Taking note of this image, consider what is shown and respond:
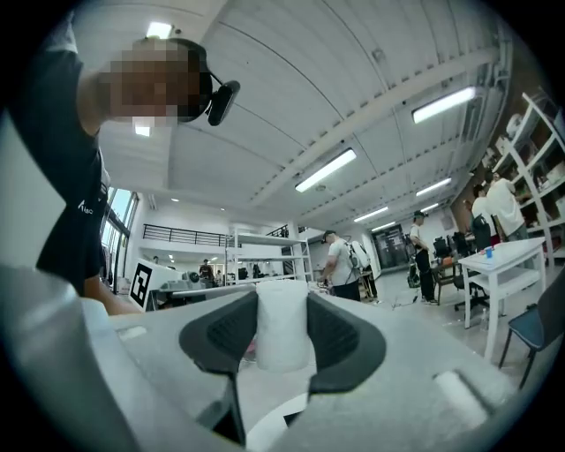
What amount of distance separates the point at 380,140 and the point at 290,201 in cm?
264.5

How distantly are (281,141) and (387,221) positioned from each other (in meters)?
6.458

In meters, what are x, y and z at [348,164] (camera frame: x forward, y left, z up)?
(2.548, -1.393, 1.334)

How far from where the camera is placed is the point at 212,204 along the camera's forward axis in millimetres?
3071

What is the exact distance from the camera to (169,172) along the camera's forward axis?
2.053m

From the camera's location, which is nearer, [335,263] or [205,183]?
[335,263]

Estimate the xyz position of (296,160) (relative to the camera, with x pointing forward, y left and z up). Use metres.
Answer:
(2.299, -0.234, 1.226)

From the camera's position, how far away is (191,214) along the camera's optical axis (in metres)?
7.301

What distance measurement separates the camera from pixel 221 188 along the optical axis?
2.853 m

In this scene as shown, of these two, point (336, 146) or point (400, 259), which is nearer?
point (336, 146)

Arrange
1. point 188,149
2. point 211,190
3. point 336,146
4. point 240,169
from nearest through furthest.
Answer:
1. point 188,149
2. point 336,146
3. point 240,169
4. point 211,190

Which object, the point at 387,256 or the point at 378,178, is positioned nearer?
the point at 378,178

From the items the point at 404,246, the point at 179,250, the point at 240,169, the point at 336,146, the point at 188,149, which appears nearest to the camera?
the point at 188,149

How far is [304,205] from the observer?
405.5 centimetres

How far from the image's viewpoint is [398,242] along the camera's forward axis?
18.400 feet

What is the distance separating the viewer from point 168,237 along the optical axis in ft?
20.741

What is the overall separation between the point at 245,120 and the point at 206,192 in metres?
2.038

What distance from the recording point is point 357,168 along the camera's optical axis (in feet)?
8.736

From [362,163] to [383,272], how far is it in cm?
638.4

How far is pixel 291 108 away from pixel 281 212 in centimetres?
313.6

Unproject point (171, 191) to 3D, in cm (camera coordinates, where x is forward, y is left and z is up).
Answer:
(227.4, 236.0, 74.9)

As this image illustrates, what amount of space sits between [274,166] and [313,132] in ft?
3.143

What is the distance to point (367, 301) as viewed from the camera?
2907mm
